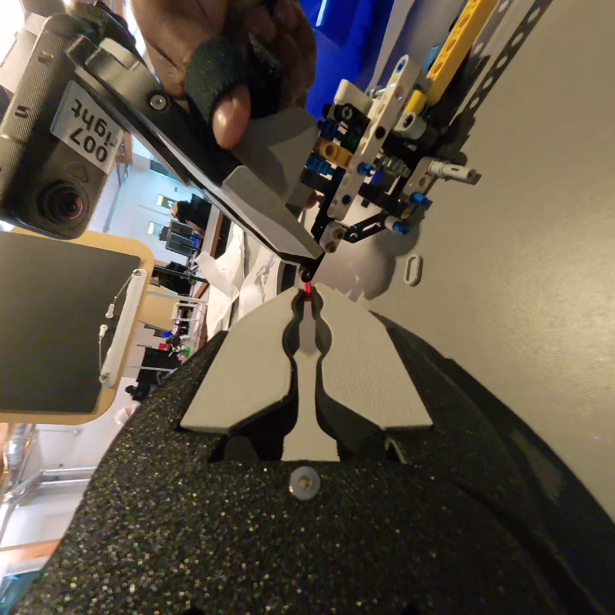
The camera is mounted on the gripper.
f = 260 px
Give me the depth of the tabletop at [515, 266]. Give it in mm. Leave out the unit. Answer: 93
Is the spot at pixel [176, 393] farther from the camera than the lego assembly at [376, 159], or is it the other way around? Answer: lego assembly at [376, 159]
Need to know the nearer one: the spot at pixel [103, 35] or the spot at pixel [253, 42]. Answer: spot at pixel [253, 42]
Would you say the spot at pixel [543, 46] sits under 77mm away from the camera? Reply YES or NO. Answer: NO
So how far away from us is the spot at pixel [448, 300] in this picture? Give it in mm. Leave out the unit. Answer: 112
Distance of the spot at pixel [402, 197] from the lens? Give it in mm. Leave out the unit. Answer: 140
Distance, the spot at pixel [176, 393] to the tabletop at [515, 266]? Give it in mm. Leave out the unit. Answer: 120
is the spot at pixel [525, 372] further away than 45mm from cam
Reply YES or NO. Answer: YES
